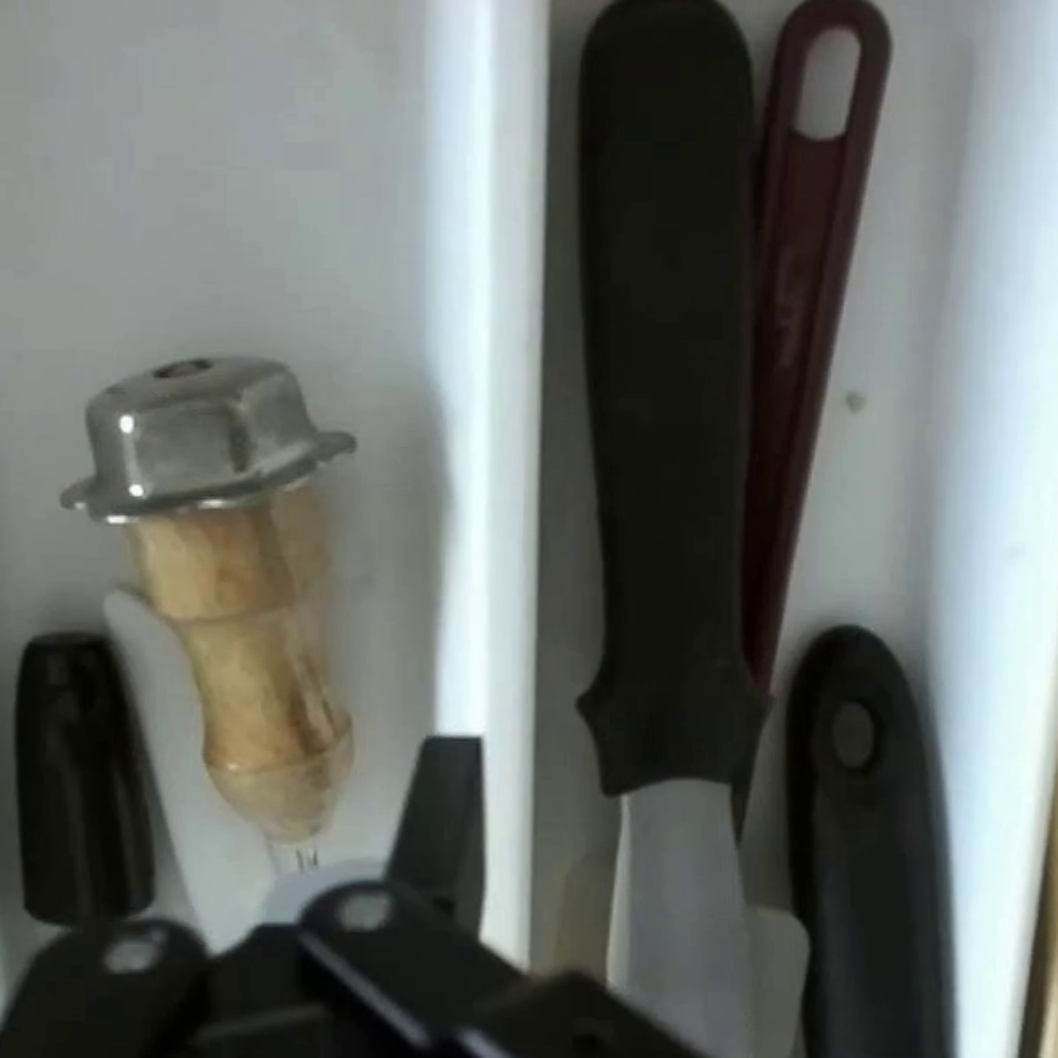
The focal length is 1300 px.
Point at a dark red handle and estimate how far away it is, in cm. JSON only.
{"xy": [801, 335], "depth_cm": 23.0}
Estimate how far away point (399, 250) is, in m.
0.223
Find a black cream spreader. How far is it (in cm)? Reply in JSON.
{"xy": [674, 532], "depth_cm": 22.5}
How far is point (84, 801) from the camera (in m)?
0.229
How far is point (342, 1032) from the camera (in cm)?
11.2
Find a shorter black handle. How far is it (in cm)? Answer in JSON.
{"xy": [871, 871], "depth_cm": 25.4}
